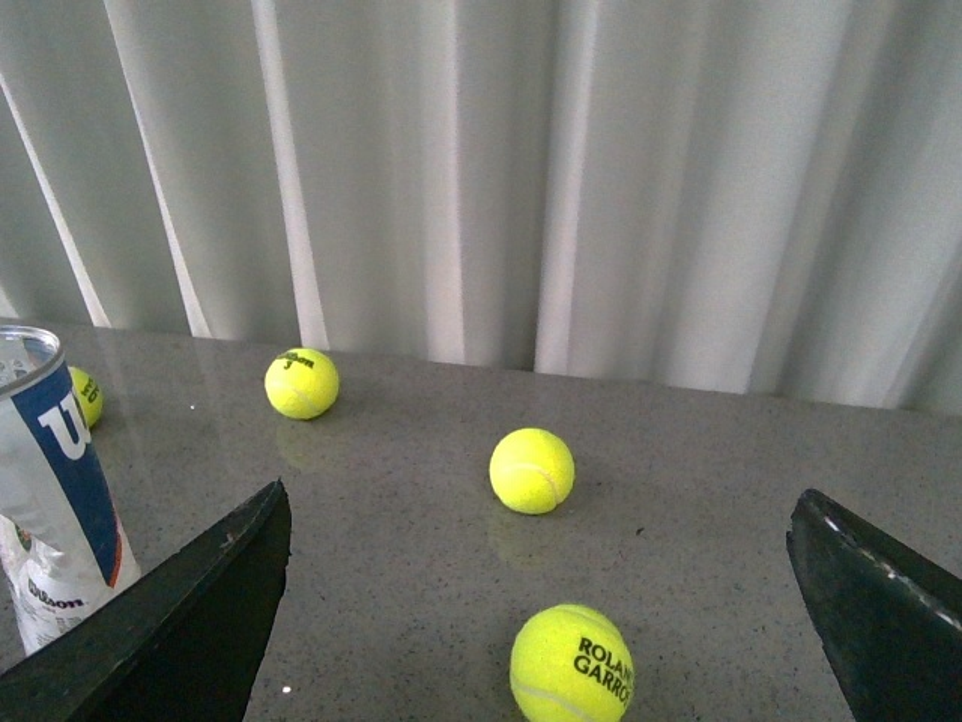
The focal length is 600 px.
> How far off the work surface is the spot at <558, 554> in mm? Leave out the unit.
0
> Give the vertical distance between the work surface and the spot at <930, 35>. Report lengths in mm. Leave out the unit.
347
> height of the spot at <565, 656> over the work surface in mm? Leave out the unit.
54
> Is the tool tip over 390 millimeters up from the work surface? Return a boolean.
false
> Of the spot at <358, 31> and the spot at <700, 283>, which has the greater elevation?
spot at <358, 31>
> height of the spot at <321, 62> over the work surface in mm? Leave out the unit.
311
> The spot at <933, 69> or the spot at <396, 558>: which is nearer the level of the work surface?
spot at <396, 558>
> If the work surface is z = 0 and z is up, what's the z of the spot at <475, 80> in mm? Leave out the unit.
301
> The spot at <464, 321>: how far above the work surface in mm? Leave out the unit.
60
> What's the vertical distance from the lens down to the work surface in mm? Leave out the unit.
346
